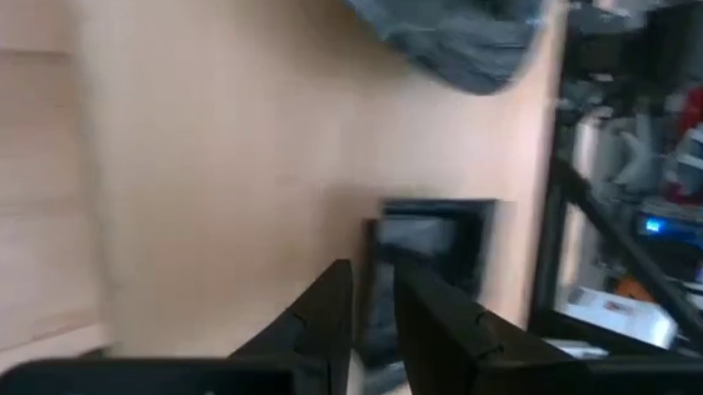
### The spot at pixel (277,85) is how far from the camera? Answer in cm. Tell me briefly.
Somewhere near 9.8 cm.

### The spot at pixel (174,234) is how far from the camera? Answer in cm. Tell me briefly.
Somewhere near 8.7 cm.

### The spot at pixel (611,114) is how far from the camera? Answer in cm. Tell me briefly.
Somewhere near 62.0 cm.

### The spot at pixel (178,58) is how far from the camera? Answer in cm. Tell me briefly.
Somewhere near 8.3 cm.

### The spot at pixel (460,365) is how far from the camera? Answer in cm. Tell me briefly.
Somewhere near 6.3 cm.

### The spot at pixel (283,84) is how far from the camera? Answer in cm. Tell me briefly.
Somewhere near 9.9 cm.

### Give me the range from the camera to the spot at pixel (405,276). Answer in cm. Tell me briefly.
9.3 cm.

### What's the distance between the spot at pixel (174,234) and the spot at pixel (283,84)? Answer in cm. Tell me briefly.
Around 4.4 cm, point to point.

